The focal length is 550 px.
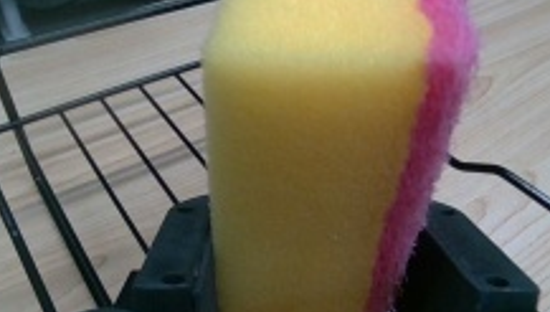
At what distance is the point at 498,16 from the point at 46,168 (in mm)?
290

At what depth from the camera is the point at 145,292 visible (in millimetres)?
70

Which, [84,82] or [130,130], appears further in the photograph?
[84,82]

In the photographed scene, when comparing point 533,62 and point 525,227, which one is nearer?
point 525,227

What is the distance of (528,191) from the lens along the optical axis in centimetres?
17.0

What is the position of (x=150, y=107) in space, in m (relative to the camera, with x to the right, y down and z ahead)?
(-0.064, -0.024, 0.284)

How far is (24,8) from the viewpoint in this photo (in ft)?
5.265

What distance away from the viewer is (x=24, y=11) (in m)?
1.597

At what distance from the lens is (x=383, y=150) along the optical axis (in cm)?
5.5

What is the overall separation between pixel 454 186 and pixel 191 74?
148 millimetres

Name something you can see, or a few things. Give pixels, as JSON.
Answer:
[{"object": "black wire rack", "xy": [36, 161]}]

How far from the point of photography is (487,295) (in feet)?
0.232

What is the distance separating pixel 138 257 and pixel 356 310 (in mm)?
155

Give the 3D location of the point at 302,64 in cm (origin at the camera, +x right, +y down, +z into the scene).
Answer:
(0.2, -0.8, 5.0)

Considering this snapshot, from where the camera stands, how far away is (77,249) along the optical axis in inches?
8.33

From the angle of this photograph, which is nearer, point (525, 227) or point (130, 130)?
point (525, 227)

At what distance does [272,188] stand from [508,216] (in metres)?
0.207

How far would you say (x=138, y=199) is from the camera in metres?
0.237
